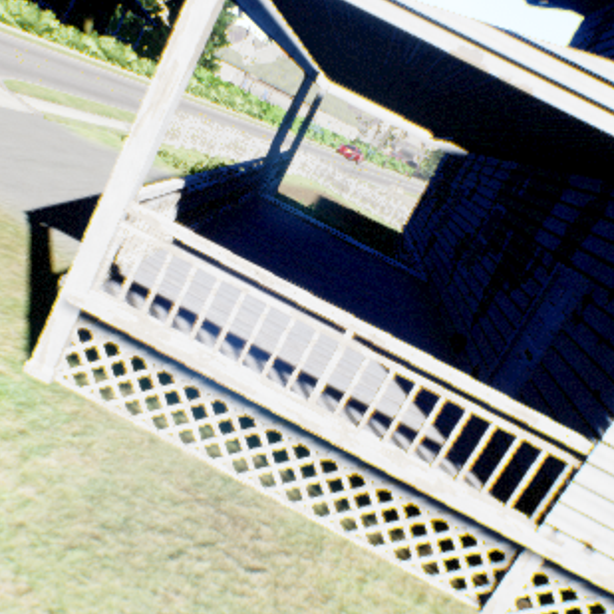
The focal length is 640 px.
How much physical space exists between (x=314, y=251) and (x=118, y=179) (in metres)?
7.81

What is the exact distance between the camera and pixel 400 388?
828 cm

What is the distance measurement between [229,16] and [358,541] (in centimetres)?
6541

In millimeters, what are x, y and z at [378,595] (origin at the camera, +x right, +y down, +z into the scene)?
(623, 2559, 6031)

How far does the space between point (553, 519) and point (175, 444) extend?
364cm

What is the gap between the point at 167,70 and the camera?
5380mm

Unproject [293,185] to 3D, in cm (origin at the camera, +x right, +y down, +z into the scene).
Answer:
(-69, -559, 2847)

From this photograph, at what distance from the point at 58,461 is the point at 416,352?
129 inches

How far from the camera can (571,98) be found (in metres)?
5.20

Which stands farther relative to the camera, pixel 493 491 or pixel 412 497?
pixel 493 491

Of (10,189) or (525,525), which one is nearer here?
(525,525)

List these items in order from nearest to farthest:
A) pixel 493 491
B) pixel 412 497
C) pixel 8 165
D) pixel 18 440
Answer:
pixel 18 440 < pixel 412 497 < pixel 493 491 < pixel 8 165

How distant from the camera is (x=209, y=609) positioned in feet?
16.0

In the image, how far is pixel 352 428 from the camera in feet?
20.4

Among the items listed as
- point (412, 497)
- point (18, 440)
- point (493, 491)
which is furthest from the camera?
point (493, 491)

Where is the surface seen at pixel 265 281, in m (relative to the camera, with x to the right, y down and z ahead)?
(-0.40, -0.26, 5.91)

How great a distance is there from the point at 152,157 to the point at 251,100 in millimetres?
56308

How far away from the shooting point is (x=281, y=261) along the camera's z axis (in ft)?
36.5

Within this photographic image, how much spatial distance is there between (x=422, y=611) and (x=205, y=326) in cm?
343

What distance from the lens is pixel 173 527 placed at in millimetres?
5431

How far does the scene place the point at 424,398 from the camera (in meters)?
8.39

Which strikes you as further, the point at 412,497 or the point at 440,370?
the point at 412,497

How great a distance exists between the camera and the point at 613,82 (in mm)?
5144
